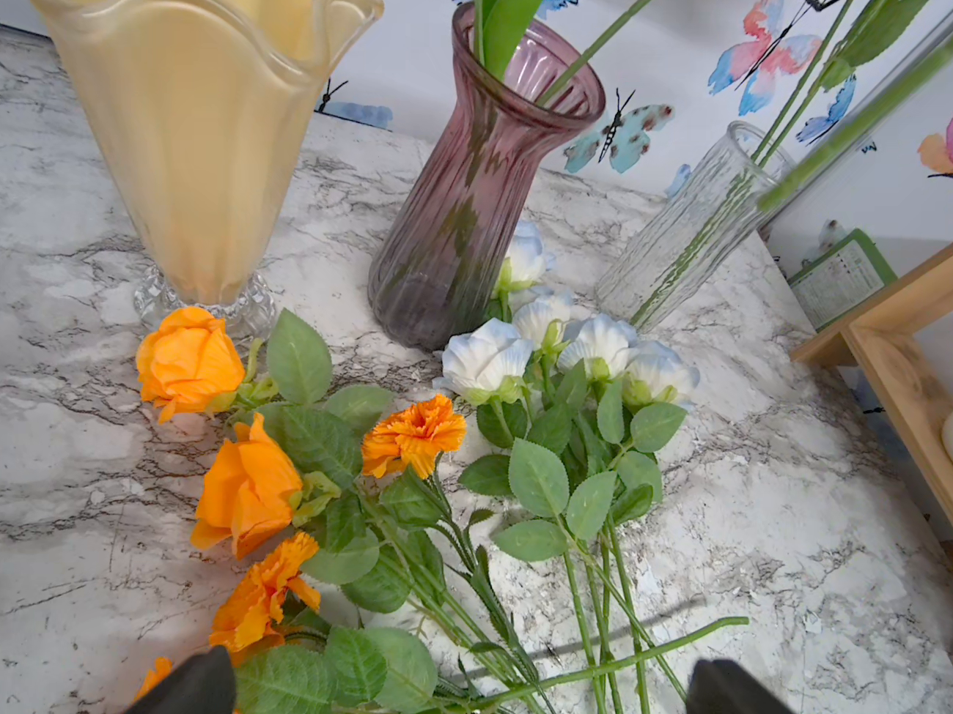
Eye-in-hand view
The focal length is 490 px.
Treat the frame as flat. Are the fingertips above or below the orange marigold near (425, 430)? below
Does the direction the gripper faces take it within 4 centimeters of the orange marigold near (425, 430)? no
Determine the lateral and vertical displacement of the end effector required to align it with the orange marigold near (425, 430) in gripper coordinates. left 2.1 centimeters / down 6.5 centimeters
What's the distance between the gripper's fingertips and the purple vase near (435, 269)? 30.3 centimeters
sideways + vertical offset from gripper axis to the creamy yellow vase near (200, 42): left 9.2 centimeters / up 11.5 centimeters
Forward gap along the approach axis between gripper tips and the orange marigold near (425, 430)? 20.1 centimeters
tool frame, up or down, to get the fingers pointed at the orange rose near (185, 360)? down
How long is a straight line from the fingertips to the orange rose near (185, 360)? 26.7 centimeters
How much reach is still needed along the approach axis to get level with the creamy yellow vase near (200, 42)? 14.9 centimeters
